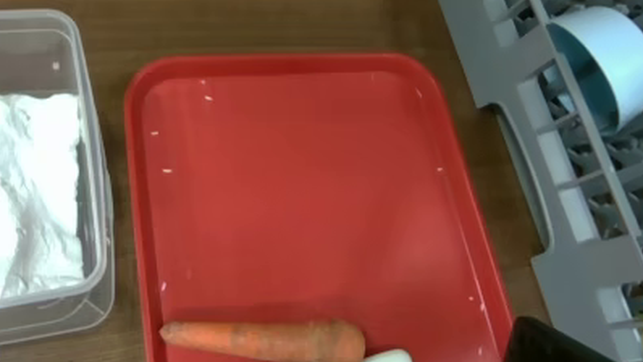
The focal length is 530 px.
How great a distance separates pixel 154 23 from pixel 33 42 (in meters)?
0.146

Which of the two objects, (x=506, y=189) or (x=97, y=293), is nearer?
(x=97, y=293)

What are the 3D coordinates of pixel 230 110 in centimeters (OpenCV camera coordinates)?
(-8.0, -6.1, 45.1)

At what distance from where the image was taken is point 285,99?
0.474 metres

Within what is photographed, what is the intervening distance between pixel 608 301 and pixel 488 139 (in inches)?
6.91

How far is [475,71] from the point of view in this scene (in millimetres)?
547

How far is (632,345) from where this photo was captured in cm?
43.4

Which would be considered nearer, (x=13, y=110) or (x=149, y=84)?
(x=13, y=110)

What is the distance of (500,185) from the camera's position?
20.68 inches

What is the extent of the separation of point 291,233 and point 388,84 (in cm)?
18.4

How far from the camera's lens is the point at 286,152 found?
17.99 inches

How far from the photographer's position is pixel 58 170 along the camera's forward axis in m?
0.359

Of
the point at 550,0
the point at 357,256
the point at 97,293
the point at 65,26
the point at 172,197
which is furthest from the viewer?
the point at 550,0

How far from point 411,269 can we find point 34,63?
1.112 feet

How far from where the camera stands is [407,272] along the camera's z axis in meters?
0.460

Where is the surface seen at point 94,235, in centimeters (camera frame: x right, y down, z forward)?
(-15.3, 3.7, 33.9)

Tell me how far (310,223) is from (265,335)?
0.106m

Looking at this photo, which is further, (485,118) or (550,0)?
(550,0)

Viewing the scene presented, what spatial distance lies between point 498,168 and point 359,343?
24.0 cm

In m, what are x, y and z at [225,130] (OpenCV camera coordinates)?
(-0.083, -0.044, 0.444)

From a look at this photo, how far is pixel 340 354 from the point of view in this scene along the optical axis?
14.93 inches

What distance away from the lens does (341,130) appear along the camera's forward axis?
0.484 m

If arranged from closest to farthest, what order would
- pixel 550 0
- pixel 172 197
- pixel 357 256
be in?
pixel 172 197 → pixel 357 256 → pixel 550 0
